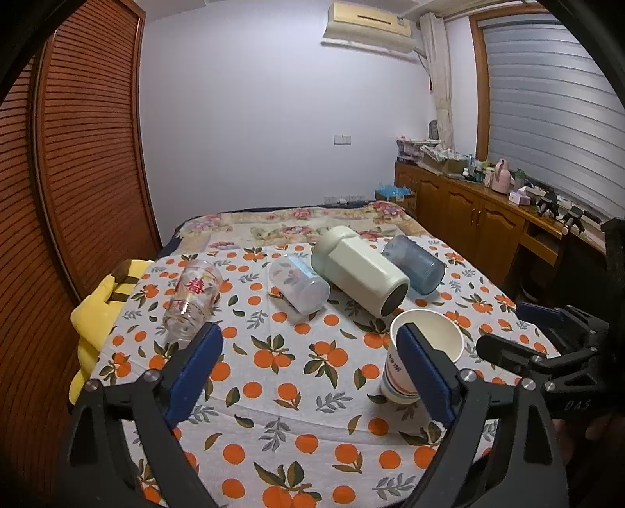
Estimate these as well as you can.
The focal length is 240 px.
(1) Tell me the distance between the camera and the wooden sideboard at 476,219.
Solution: ~134.1 cm
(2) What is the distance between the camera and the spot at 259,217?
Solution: ~140.8 cm
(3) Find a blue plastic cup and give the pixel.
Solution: 416,263
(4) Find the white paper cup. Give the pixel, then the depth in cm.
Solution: 446,333, 19.3 cm
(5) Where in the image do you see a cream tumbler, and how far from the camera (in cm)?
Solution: 359,271, 30.9 cm
